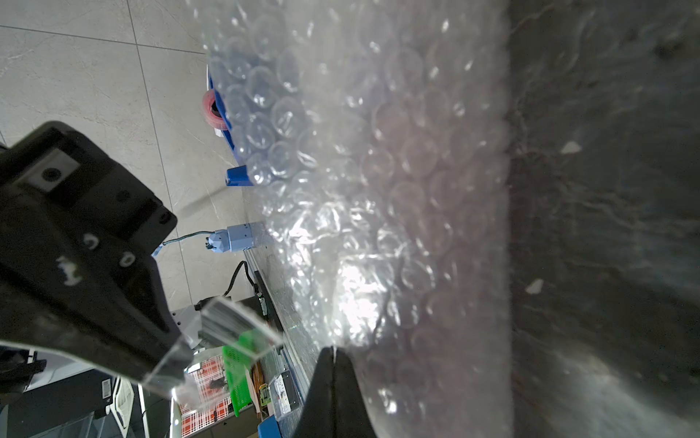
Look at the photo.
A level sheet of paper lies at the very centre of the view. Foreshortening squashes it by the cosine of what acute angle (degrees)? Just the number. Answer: 56
